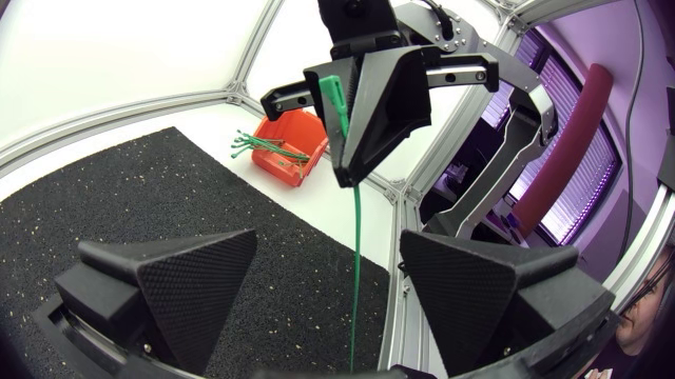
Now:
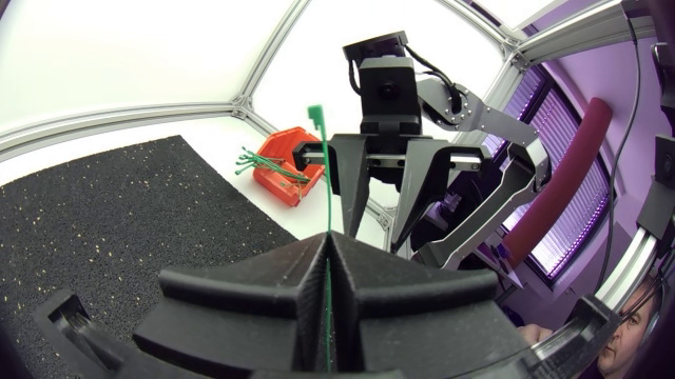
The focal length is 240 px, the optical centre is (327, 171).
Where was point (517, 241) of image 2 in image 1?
[526, 211]
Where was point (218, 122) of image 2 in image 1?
[213, 110]
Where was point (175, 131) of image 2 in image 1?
[169, 123]
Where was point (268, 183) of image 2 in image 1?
[267, 165]
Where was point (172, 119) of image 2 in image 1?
[166, 112]
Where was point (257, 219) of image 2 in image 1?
[259, 202]
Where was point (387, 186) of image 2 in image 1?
[393, 160]
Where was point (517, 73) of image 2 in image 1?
[515, 36]
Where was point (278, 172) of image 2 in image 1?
[277, 152]
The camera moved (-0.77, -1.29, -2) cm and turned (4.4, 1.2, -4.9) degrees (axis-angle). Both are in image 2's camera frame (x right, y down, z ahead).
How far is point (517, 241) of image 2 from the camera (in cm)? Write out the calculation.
Match in image 1: (526, 211)
Lens distortion: too large to triangulate
Depth by eye ~ 156.3 cm
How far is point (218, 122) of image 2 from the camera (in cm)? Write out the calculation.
Match in image 1: (213, 110)
Lens distortion: too large to triangulate
Depth by eye ~ 71.6 cm
